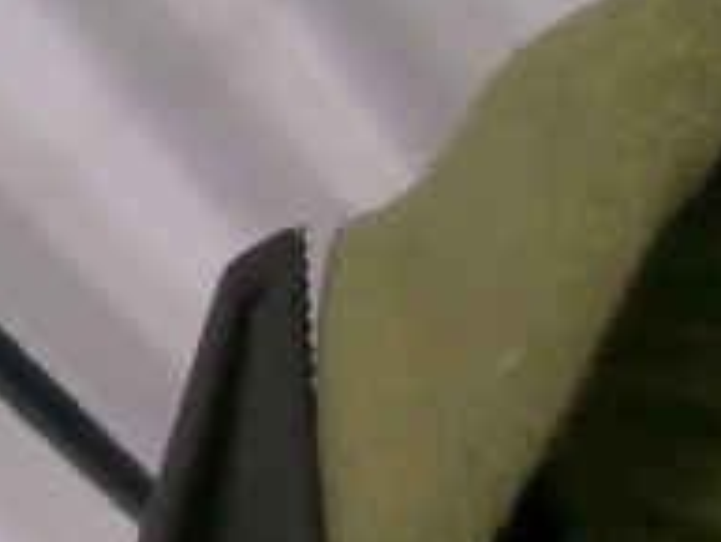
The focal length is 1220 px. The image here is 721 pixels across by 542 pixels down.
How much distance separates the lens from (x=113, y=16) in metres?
1.042

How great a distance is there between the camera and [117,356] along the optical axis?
122.3 cm

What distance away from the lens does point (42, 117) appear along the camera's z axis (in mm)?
1076

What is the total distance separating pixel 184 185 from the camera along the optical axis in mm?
1139

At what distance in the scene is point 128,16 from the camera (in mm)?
1046

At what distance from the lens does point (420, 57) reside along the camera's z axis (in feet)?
3.721

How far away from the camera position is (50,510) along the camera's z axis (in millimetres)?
1314

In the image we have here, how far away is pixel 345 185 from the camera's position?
1159mm
